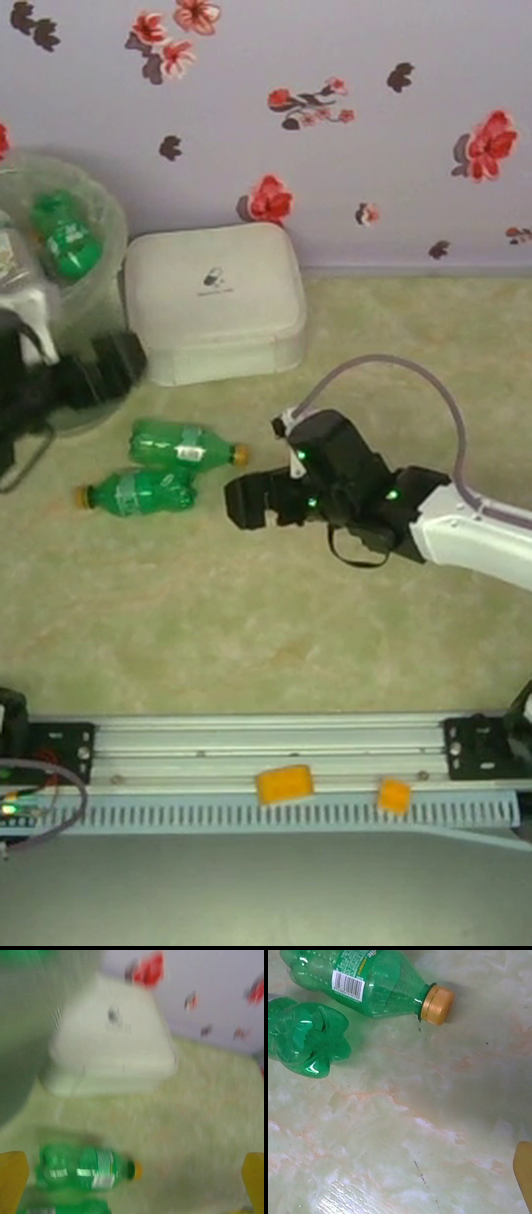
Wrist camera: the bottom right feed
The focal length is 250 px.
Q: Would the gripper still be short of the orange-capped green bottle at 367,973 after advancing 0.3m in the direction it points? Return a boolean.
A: False
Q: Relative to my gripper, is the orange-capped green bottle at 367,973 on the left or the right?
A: Left.
